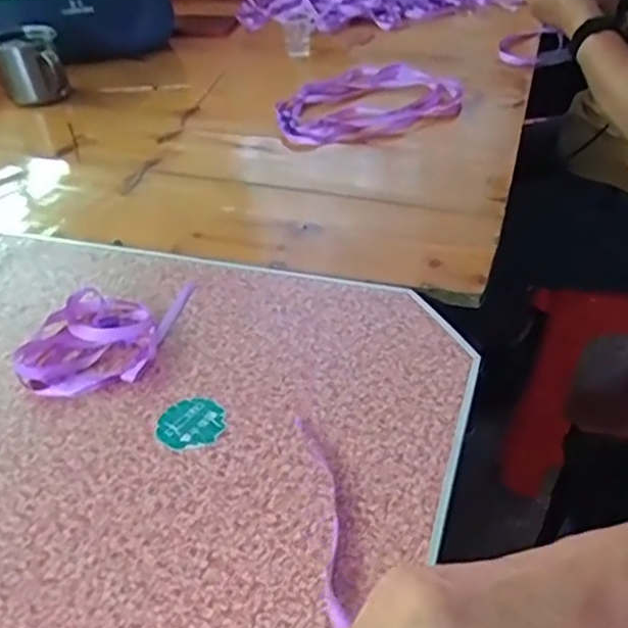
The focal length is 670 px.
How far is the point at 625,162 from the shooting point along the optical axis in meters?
0.841

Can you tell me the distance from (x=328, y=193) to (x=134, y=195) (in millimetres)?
201

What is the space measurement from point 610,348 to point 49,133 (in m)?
1.139

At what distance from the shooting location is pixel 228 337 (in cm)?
53.1

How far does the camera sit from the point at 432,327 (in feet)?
1.689

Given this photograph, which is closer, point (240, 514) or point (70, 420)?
point (240, 514)

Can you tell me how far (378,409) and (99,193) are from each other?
0.415 m

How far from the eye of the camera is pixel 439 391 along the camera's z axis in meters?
0.464

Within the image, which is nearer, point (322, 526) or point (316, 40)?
point (322, 526)

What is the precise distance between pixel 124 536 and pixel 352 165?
443mm

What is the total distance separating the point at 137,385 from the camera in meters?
0.497

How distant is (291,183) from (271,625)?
0.452 metres

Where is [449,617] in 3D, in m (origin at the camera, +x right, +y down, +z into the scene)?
(0.049, 0.109, 0.233)

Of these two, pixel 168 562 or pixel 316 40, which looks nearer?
pixel 168 562

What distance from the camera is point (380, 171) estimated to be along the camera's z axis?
0.699 m

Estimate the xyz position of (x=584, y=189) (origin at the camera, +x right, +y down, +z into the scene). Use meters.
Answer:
(0.372, -0.171, 0.883)

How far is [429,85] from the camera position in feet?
2.915

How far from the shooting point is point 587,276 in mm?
973

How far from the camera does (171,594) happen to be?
0.371 meters

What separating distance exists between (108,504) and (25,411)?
4.39 inches

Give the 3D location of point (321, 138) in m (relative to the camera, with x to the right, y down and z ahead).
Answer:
(0.010, -0.203, 0.778)

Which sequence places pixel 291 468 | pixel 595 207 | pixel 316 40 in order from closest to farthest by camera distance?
pixel 291 468 → pixel 595 207 → pixel 316 40

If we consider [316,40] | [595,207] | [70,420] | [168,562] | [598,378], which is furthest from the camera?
[598,378]
